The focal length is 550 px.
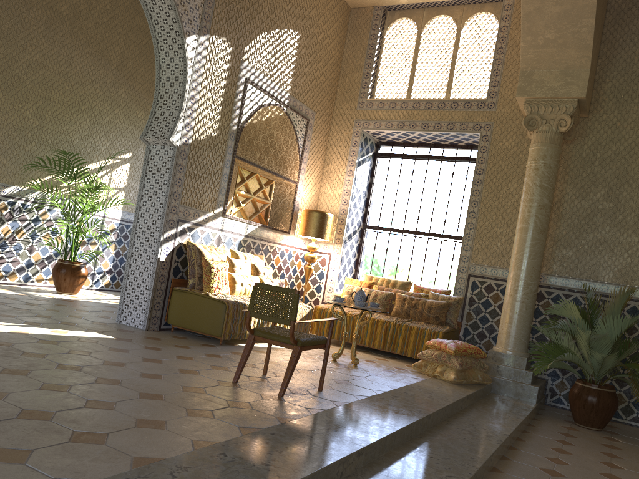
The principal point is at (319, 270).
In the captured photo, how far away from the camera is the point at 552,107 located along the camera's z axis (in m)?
10.2

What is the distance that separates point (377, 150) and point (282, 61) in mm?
3638

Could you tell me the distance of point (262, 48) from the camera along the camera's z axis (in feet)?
35.3

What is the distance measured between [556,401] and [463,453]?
19.1 feet

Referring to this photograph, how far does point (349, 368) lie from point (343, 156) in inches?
246

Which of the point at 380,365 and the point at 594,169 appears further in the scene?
the point at 594,169

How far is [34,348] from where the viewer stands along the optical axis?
6.47m

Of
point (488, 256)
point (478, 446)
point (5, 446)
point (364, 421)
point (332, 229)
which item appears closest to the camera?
point (5, 446)

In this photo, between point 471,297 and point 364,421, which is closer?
point 364,421

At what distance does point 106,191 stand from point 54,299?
3.65 m

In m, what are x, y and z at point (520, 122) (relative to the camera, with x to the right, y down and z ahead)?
(4.17, -3.07, 11.47)

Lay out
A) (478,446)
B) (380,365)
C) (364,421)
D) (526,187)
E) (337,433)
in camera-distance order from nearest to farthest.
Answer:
(337,433), (364,421), (478,446), (380,365), (526,187)

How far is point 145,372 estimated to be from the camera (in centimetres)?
623

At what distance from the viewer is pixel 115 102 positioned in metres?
14.1

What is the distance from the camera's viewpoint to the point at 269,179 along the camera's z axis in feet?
39.8

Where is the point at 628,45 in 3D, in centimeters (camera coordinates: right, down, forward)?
(596, -433, 1065)

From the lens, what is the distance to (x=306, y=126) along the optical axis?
12.6 metres

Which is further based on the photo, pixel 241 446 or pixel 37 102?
pixel 37 102

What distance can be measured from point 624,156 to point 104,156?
11.8m

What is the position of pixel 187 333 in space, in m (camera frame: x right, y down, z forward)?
(-2.31, 1.10, 9.66)

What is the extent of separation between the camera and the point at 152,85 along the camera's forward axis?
1501 cm

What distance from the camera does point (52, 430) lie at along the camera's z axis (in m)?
3.95

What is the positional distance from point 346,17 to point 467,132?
4334 mm
